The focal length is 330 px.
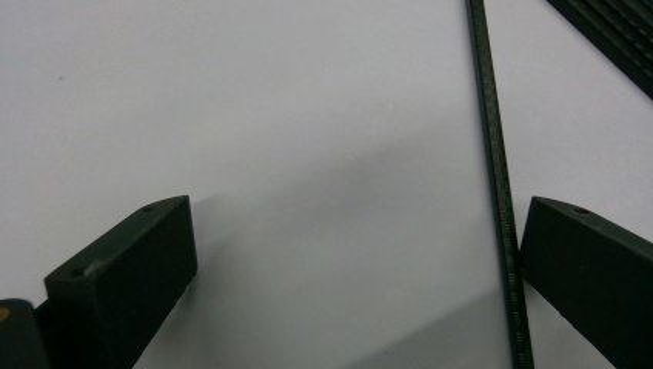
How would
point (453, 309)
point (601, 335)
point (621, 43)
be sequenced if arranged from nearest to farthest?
point (601, 335) < point (453, 309) < point (621, 43)

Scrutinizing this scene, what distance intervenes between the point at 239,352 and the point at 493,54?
142 mm

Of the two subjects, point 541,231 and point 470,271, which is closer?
point 541,231

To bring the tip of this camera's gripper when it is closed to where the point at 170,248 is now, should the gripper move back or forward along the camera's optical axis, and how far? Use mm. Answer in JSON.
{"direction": "back", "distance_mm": 36}

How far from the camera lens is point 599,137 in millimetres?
118

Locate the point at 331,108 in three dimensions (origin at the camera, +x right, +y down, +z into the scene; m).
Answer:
(0.003, -0.028, 0.126)

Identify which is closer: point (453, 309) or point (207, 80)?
point (453, 309)

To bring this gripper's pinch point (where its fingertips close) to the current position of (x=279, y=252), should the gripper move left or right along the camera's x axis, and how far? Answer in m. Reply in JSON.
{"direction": "left", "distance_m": 0.026}

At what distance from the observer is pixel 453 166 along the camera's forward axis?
0.118m

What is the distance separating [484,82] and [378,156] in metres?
0.051

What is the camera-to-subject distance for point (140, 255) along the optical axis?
0.066 metres

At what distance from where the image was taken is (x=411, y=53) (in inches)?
5.16

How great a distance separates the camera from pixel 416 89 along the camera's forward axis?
0.416ft

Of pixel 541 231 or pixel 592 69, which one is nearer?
pixel 541 231

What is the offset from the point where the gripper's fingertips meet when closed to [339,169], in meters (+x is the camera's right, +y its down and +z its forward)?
(-0.005, -0.012, 0.006)

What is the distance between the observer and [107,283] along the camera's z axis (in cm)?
5.6

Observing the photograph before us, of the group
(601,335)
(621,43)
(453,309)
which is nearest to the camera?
(601,335)

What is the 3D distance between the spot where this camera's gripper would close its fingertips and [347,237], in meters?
0.012

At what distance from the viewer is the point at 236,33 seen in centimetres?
13.5

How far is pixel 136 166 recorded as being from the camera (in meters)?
0.121

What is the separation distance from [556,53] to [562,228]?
3.52 inches

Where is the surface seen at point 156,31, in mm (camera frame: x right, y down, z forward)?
(-69, -63, 136)

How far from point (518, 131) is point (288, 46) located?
0.092 m

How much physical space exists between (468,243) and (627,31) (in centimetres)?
10.6

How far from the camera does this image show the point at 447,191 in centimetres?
11.5

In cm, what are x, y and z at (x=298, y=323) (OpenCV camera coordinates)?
(-0.9, 4.4, 10.5)

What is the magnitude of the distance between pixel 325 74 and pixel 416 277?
81 millimetres
